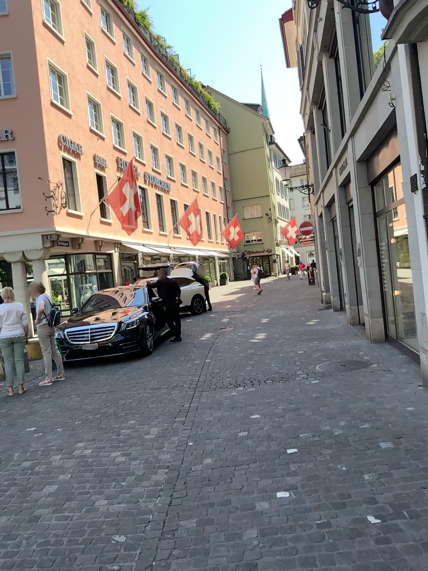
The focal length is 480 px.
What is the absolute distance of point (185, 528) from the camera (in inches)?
111

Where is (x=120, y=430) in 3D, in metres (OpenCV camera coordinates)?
(-0.94, 1.46, 4.75)

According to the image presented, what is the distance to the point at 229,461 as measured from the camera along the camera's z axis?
3.72 metres

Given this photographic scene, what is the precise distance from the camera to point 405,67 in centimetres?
435

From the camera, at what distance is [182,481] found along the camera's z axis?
136 inches

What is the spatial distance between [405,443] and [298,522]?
1384mm

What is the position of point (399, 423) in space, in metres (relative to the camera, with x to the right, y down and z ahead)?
(1.59, 1.21, 4.12)

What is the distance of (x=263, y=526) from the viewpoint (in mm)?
2723

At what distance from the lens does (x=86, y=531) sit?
2895mm

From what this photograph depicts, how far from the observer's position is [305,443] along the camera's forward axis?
154 inches

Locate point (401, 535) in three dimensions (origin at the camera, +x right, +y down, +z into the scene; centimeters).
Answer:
(96, 130, 246)

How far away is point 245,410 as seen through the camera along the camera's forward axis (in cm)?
497

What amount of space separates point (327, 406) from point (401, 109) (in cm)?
297

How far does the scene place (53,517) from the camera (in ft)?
10.2
